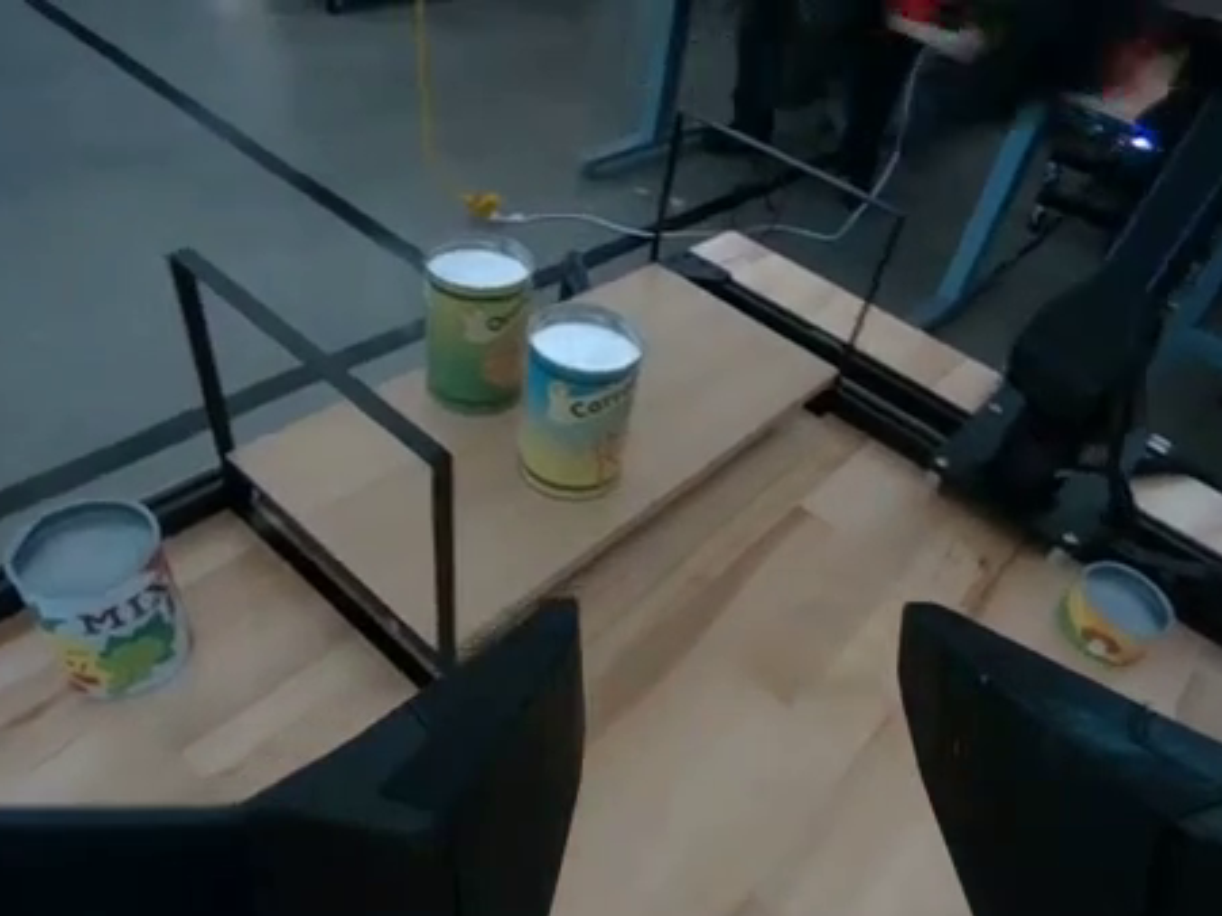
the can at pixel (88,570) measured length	4.0 inches
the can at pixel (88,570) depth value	16.2 inches
